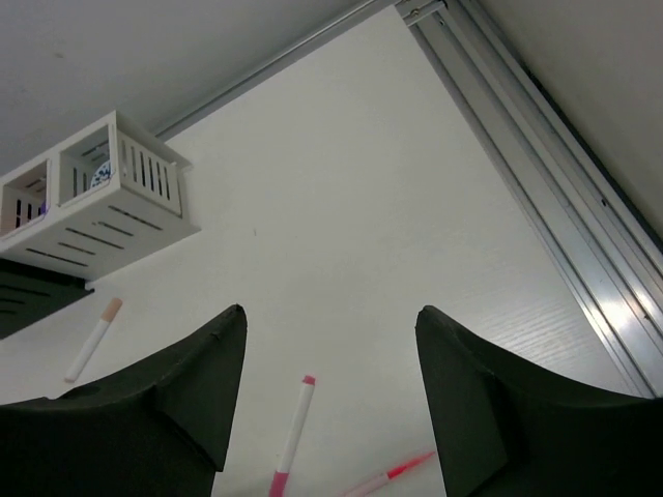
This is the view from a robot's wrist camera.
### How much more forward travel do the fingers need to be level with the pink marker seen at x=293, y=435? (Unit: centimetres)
Roughly 4.5 cm ahead of the tips.

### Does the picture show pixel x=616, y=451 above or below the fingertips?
Pixel x=616, y=451 appears below the fingertips in the picture.

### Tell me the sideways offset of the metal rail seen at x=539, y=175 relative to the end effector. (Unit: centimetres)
Roughly 20.1 cm to the right.

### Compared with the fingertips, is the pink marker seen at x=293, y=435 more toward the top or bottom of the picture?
The pink marker seen at x=293, y=435 is nearer the bottom of the picture than the fingertips.

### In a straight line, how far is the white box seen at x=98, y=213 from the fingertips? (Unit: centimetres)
Estimated at 39.2 cm.

